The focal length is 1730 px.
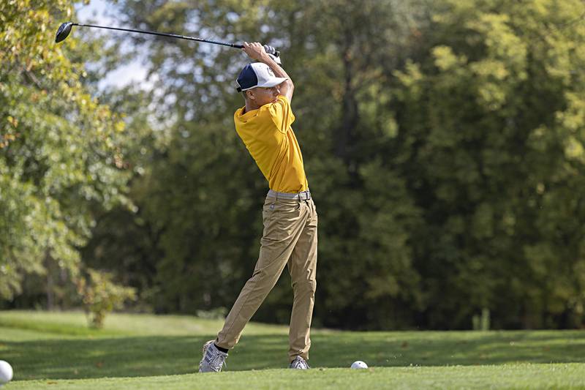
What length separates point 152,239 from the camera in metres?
79.4

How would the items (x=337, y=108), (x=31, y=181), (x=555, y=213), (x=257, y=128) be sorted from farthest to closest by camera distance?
1. (x=337, y=108)
2. (x=555, y=213)
3. (x=31, y=181)
4. (x=257, y=128)

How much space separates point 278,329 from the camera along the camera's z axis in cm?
4350

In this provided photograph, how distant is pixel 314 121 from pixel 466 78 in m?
6.11

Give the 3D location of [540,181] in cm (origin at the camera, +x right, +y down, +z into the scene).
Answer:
(746, -40, 5194)

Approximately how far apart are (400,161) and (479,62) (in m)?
6.35

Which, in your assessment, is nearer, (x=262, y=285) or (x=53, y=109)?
(x=262, y=285)

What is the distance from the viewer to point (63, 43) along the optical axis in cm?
2141

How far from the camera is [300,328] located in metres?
13.6

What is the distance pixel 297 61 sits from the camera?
5609 cm

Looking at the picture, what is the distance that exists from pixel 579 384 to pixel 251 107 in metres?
3.88

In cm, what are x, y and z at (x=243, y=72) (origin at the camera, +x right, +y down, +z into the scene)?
(-37, -92, 1300)

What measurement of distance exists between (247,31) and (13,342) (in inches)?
1215

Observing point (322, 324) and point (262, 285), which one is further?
point (322, 324)

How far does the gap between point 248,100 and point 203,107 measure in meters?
46.2

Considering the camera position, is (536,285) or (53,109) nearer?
(53,109)

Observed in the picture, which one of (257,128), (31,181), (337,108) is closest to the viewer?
(257,128)

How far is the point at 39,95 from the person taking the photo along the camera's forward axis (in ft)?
78.8

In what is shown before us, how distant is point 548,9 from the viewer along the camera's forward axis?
2080 inches

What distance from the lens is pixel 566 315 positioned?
57.2 metres

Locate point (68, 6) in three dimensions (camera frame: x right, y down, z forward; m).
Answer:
(-2.58, -2.16, 19.86)

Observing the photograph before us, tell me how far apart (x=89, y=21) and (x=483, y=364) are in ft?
85.0

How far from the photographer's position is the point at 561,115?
159 feet
